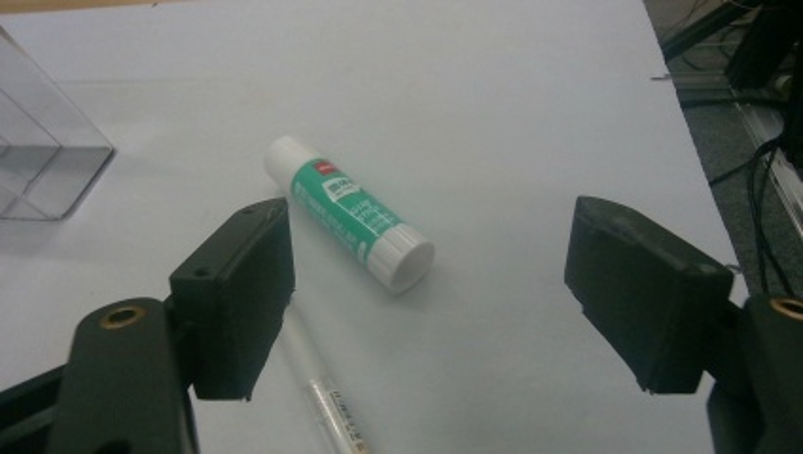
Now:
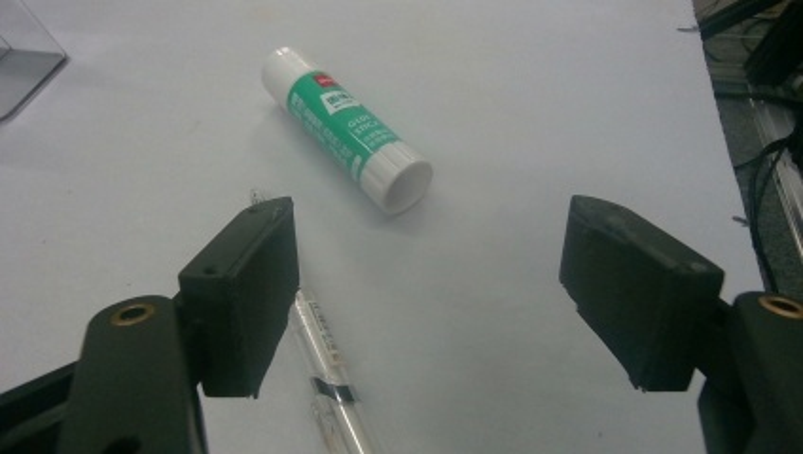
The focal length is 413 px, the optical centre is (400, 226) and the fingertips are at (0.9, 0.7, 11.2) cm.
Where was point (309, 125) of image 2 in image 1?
[314, 212]
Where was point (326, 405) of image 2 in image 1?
out of view
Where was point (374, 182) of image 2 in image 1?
[380, 266]
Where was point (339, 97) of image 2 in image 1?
[340, 184]
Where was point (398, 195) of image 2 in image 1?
[404, 276]
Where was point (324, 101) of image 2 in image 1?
[326, 189]
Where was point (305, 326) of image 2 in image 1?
[329, 417]
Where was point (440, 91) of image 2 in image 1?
[433, 161]
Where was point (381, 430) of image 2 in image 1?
out of view
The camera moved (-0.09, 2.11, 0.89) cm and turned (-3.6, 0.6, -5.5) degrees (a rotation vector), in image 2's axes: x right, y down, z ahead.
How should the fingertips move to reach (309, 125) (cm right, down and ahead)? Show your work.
Match in image 1: (314, 212)
Lens distortion: small
Without the rotation = (314, 212) rotated by (3.6, -0.6, 5.5) degrees = (312, 177)
Disparity in y = 177 - 125 = 52 px
Pixels from centre = 177 - 226 = -49 px
Depth = (focal length × move down - pixels from centre × move ahead) / disparity = (413 × 2.11 - (-49) × 0.89) / 52 = (871.43 - (-43.61)) / 52 = 915.04 / 52 = 17.6 cm
Right of the camera = (x - centre x) × depth / focal length = (309 - 400) × 17.6 / 413 = -3.9 cm
Down from the camera = (y - centre y) × depth / focal length = (125 - 226) × 17.6 / 413 = -4.3 cm
Offset = (right, down, depth) - fingertips = (-3.9, -4.3, 17.6) - (0.9, 0.7, 11.2) = (-4.8, -5.0, 6.4) cm
If I closed now, would that point be between the fingertips? no
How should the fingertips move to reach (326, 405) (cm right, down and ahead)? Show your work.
Match in image 1: out of view, so can't triangulate
Depth by eye ≈ 12.6 cm
Right of the camera = (x - centre x) × depth / focal length = (326 - 400) × 12.6 / 413 = -2.3 cm
Down from the camera = (y - centre y) × depth / focal length = (405 - 226) × 12.6 / 413 = 5.5 cm
Offset = (right, down, depth) - fingertips = (-2.3, 5.5, 12.6) - (0.9, 0.7, 11.2) = (-3.2, 4.8, 1.4) cm
If I closed now, would that point be between the fingertips? no
